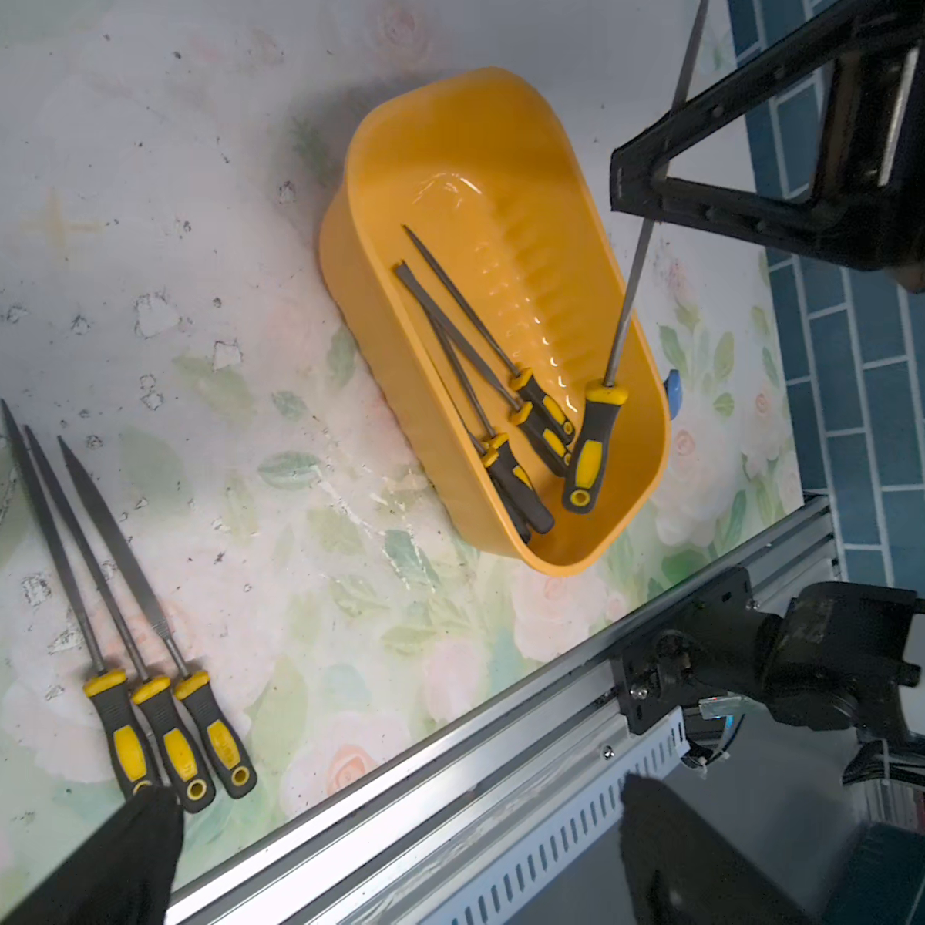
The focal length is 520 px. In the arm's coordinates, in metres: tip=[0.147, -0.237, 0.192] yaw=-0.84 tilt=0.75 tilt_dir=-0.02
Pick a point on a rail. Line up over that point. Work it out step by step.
Rail: at (400, 805)
Spot straight below the gripper: (199, 616)
Gap right in the image: about 0.112 m
Gap up in the image: about -0.114 m
Image right, in the arm's axes = (cos(yaw), sin(yaw)) = (cos(-0.84), sin(-0.84)) = (0.667, -0.745)
Image up, in the arm's axes = (-sin(yaw), cos(yaw)) = (0.745, 0.667)
Move = gap right * image right + gap up * image up = 0.112 * (0.667, -0.745) + (-0.114) * (0.745, 0.667) = (-0.010, -0.159) m
Target = tip + move = (0.147, -0.237) + (-0.010, -0.159) = (0.137, -0.396) m
Length of the move = sqrt((-0.010)^2 + (-0.159)^2) = 0.159 m
Lined up before the move (within 0.02 m)? 0.159 >= 0.02, so no
